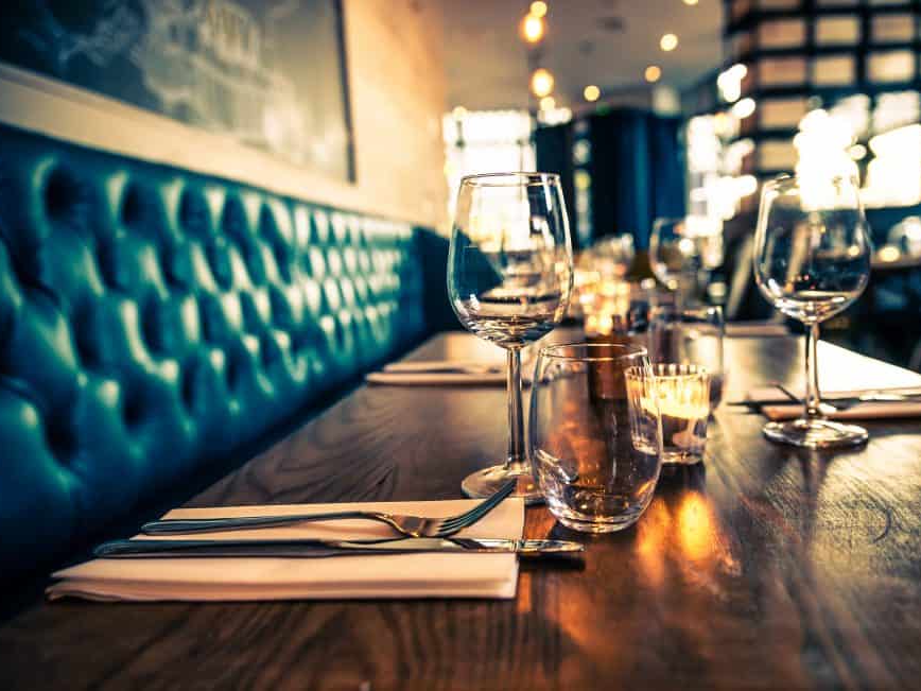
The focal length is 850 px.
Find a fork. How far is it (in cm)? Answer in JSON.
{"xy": [396, 521], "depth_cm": 41.2}
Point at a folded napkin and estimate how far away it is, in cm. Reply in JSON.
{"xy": [310, 570], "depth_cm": 37.0}
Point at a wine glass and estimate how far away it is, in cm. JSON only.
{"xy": [508, 287], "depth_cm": 55.0}
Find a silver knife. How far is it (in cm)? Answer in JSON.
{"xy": [337, 547], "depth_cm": 39.0}
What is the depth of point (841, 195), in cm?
60.9
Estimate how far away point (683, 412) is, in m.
0.538
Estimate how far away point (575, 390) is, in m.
0.422
